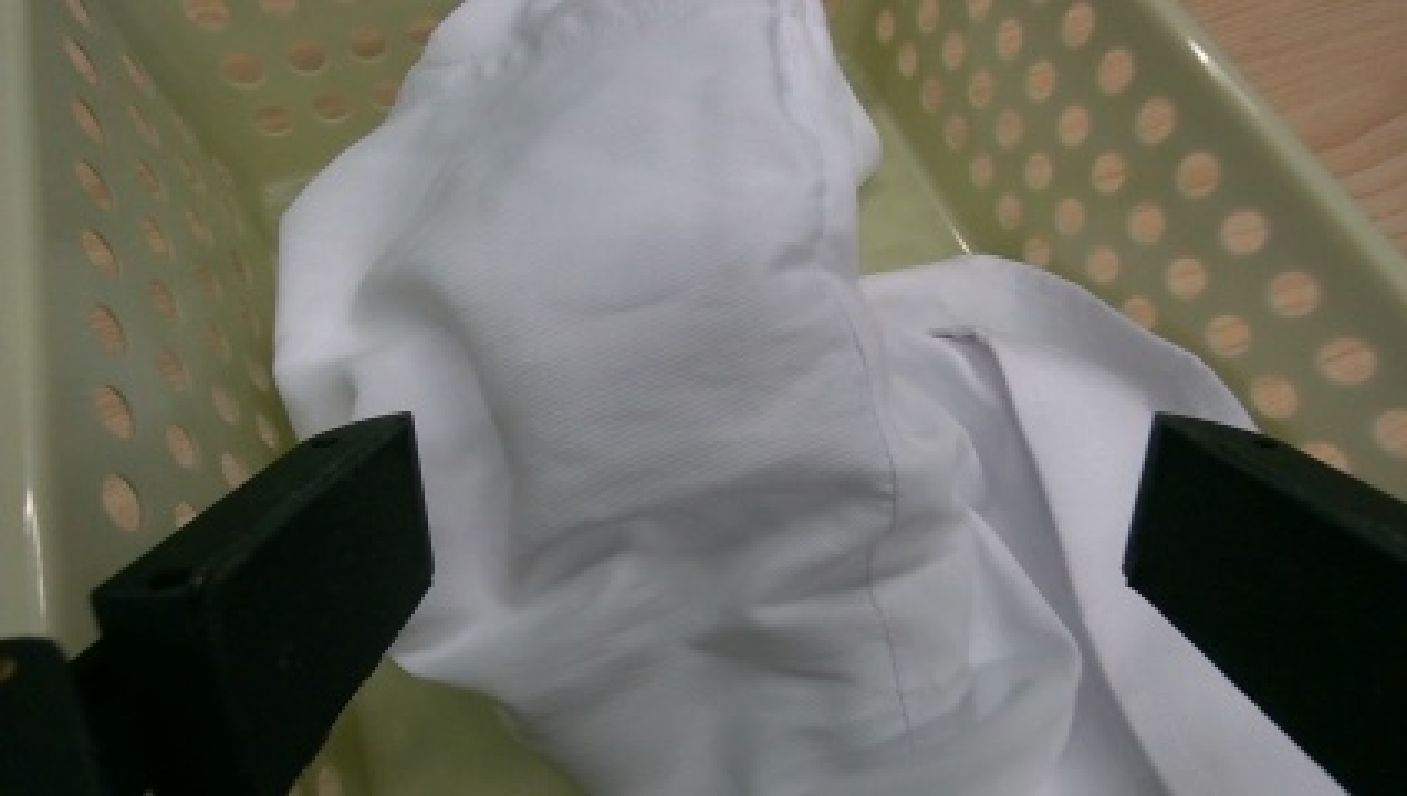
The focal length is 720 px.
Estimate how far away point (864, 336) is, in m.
0.121
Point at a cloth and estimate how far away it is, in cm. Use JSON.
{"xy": [698, 432], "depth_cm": 11.5}
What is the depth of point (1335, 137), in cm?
25.1
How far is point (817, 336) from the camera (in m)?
0.117
